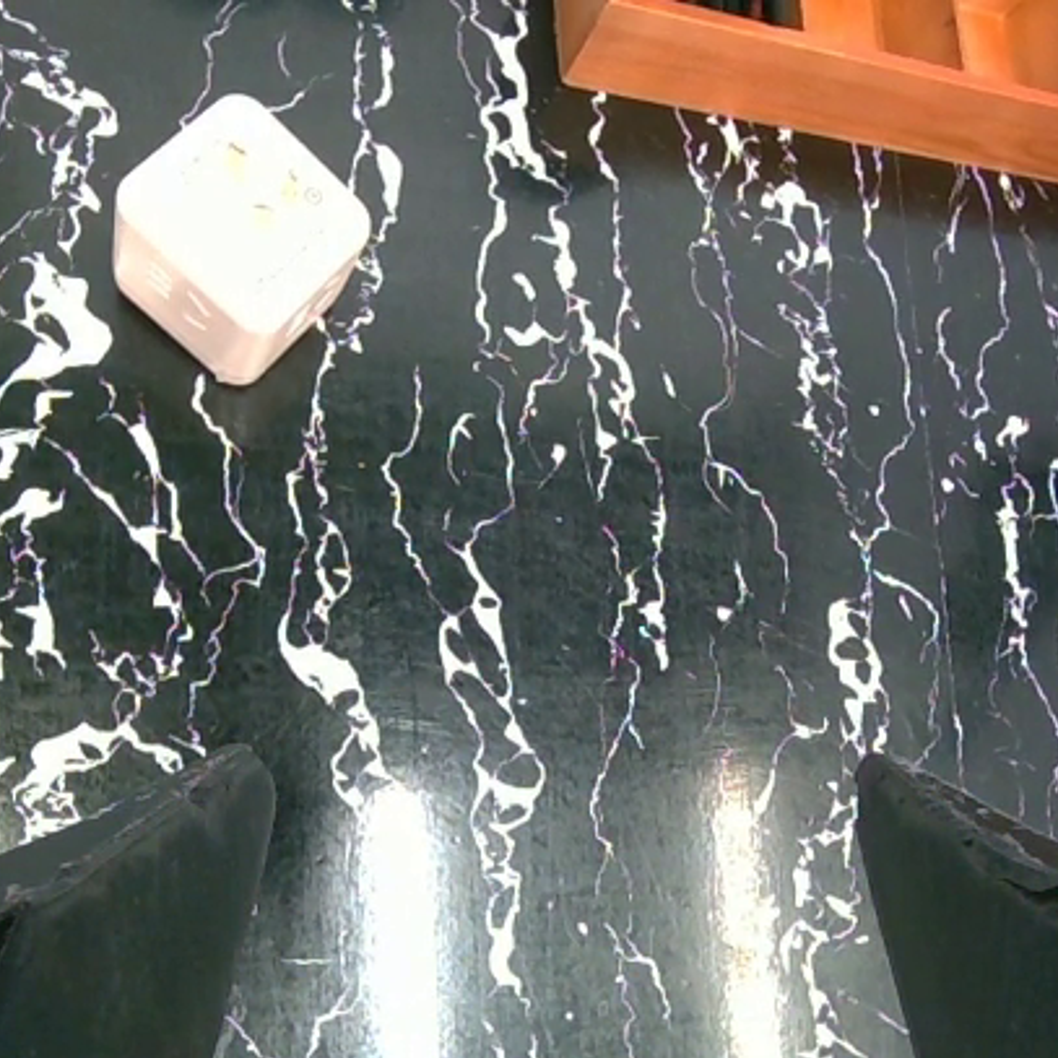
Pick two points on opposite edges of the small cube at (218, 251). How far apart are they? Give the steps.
Real size ~ 7.3 cm
Opposite edges: (154, 316), (314, 156)
Size in the image = sqrt((314 - 154)**2 + (316 - 156)**2) = 226 px
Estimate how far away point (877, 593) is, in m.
0.43
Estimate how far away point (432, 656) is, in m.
0.36
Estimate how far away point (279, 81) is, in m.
0.37
